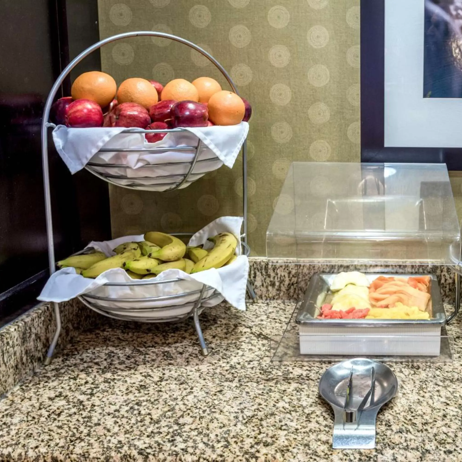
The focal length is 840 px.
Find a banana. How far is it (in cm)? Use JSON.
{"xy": [110, 263], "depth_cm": 148.1}
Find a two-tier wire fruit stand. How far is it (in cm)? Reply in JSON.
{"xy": [141, 183], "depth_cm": 147.4}
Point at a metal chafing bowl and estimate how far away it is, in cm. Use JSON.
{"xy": [323, 291], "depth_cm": 160.8}
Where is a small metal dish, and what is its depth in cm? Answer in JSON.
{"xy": [357, 400], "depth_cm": 129.9}
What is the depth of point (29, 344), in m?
1.432
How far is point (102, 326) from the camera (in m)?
1.646
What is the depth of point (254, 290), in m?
1.778
